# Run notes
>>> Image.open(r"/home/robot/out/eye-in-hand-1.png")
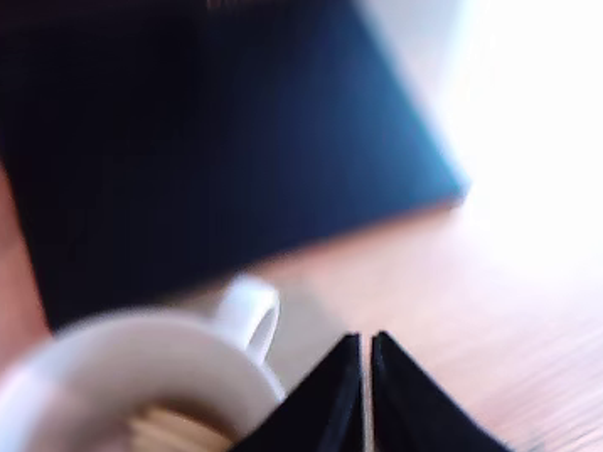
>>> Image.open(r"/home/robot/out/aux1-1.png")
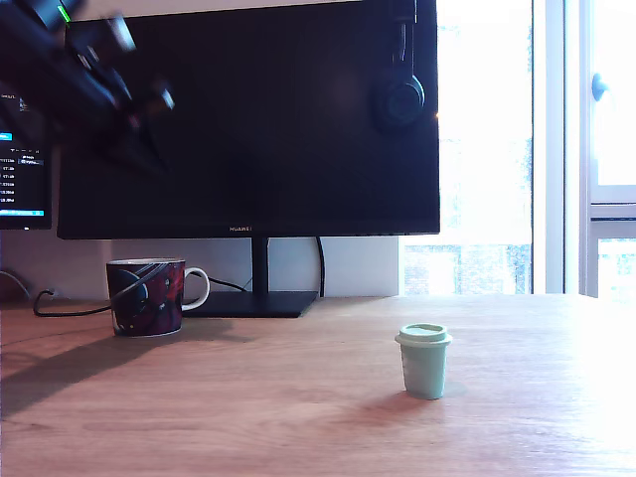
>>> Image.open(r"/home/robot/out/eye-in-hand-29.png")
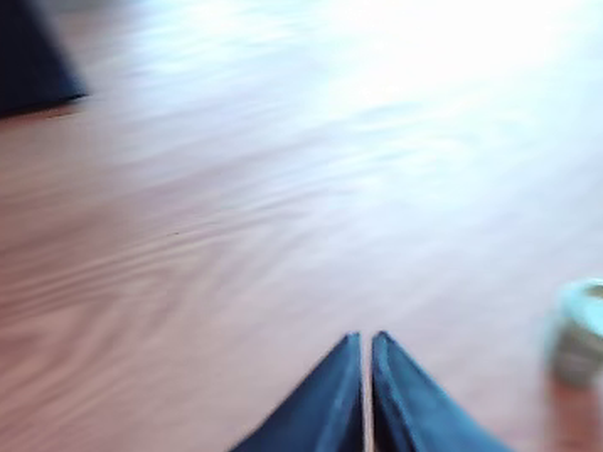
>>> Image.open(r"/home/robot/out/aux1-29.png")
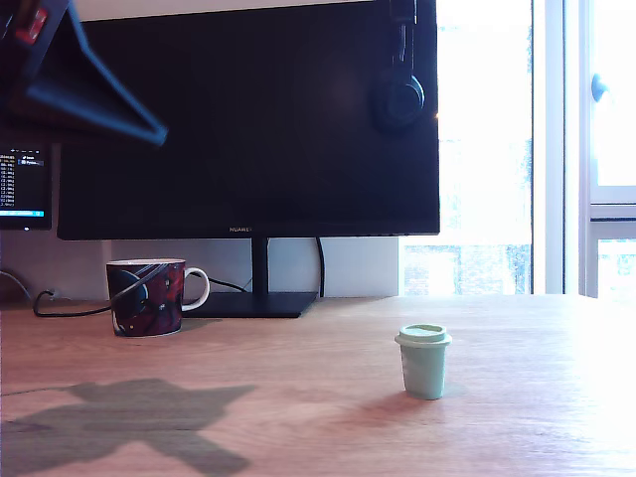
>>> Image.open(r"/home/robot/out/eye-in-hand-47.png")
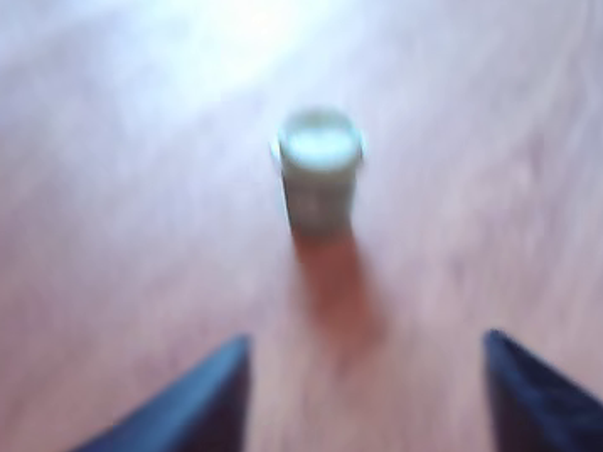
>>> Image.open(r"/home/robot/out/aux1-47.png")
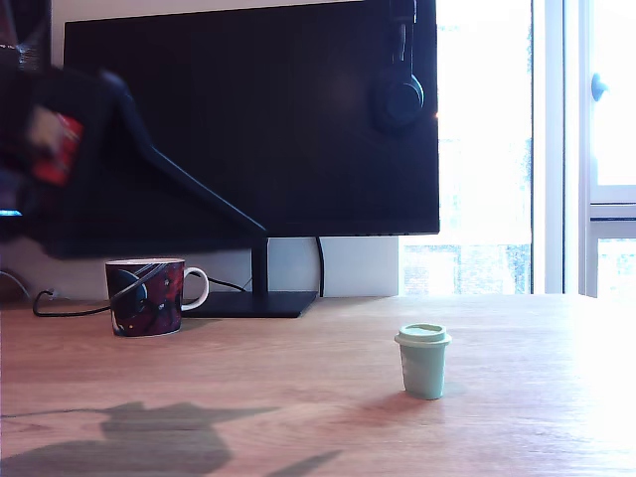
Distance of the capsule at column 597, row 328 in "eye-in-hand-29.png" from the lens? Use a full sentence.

Along the camera's viewing axis, the capsule at column 597, row 328 in "eye-in-hand-29.png" is 31.9 centimetres out.

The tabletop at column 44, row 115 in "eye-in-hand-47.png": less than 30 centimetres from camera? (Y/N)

N

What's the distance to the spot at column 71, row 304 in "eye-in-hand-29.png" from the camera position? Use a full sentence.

The spot at column 71, row 304 in "eye-in-hand-29.png" lies at roughly 34.0 centimetres from the camera.

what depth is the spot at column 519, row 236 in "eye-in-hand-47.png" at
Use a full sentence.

Relative to the camera, the spot at column 519, row 236 in "eye-in-hand-47.png" sits at a depth of 31.2 centimetres.

